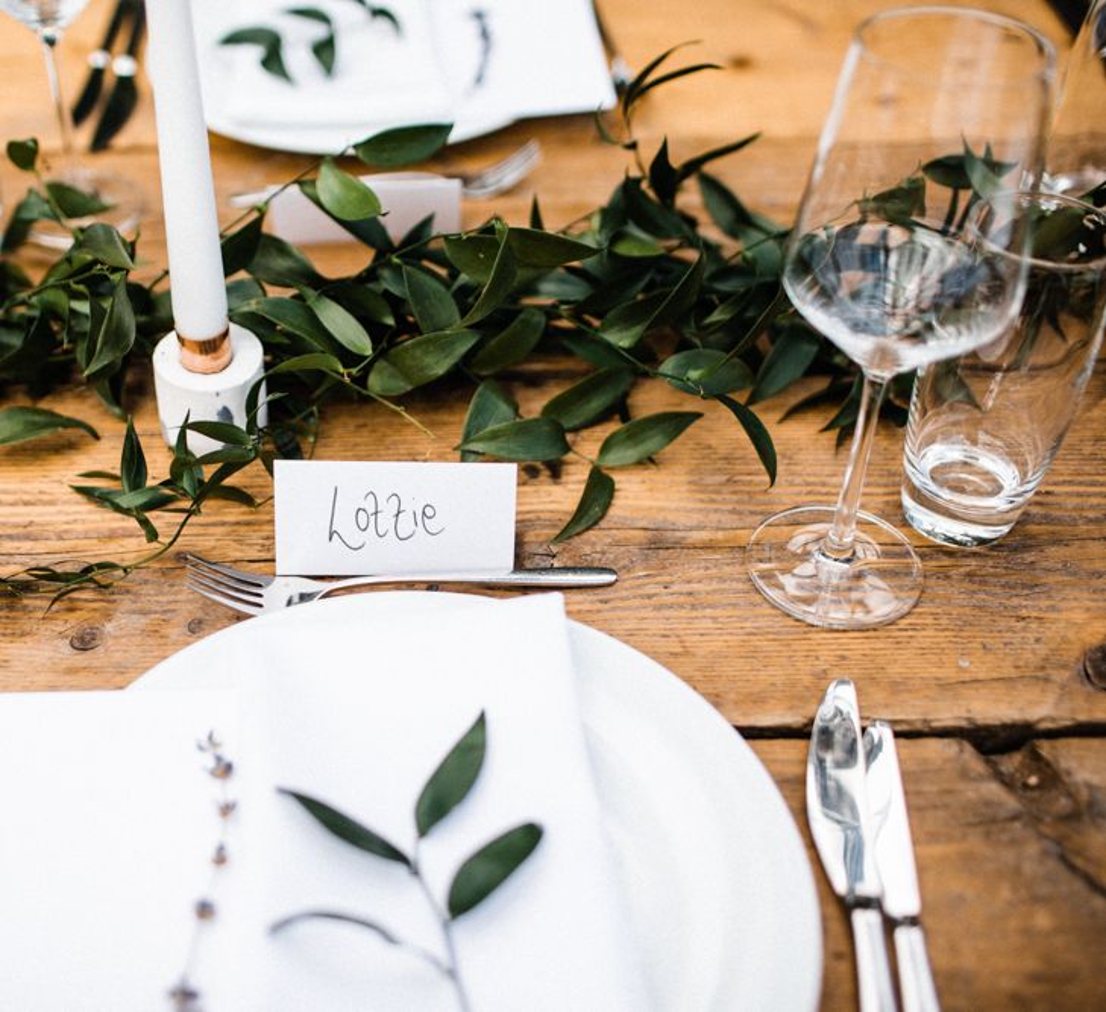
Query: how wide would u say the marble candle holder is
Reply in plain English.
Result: About 0.049 meters.
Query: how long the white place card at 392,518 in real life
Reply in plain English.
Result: About 0.091 meters.
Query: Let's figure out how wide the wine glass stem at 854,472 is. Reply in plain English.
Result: 0.008 meters wide.
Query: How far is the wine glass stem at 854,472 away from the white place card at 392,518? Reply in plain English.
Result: It comes to 0.178 meters.
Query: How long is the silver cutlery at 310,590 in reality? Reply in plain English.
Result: Probably 0.164 meters.
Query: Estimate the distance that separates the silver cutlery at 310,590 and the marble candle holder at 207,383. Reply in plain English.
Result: Estimated: 0.101 meters.
